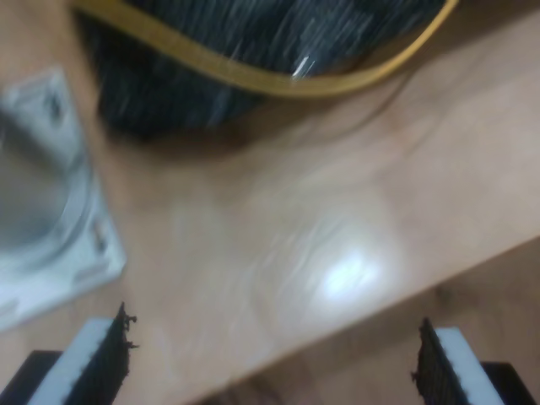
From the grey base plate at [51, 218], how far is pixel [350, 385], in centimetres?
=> Close to 61.5 centimetres.
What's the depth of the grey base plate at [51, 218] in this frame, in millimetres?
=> That's 400 millimetres.
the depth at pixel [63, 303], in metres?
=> That's 0.373 metres.
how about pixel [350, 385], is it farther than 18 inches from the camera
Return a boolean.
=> True
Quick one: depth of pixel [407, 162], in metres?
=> Looks like 0.386 metres.
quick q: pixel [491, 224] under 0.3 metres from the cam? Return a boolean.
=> False
